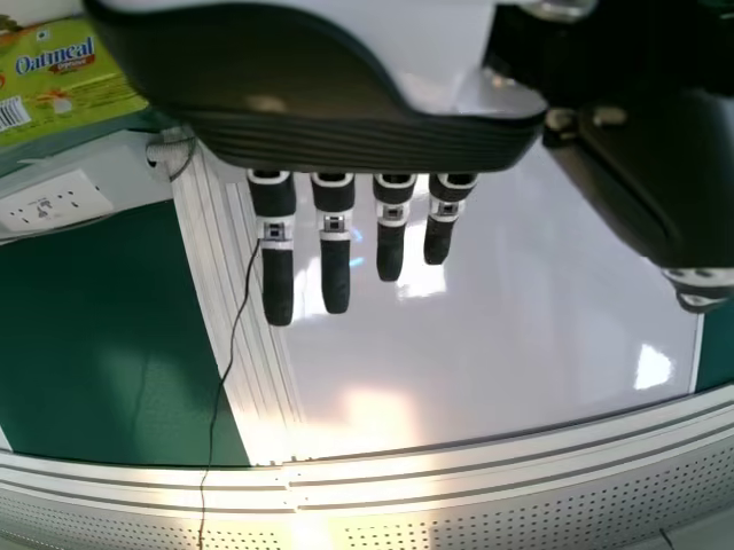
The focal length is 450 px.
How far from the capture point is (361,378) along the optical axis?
1.939 ft

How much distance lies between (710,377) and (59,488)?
1249 mm

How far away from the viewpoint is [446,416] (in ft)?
1.994

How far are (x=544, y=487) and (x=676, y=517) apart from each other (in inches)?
13.83

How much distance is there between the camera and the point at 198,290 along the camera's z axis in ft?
1.844

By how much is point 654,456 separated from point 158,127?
2.977 ft

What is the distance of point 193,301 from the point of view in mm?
573

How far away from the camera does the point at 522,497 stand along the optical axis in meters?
0.662

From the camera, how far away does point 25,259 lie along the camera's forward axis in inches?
22.26

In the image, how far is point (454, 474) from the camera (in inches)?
24.56

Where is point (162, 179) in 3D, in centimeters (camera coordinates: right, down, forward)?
(-26.7, -10.3, 50.7)

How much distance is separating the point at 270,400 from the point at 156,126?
0.397m

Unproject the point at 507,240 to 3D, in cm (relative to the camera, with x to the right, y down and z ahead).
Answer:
(15.7, -2.7, 53.2)

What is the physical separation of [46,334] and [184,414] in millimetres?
271

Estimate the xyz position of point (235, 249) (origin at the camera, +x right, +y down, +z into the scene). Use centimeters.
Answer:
(-18.1, -1.6, 54.8)

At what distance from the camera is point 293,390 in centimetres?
60.0

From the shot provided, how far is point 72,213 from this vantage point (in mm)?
508

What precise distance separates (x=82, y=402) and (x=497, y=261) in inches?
27.81

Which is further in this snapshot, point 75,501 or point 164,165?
point 75,501

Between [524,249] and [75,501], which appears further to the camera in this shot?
[75,501]
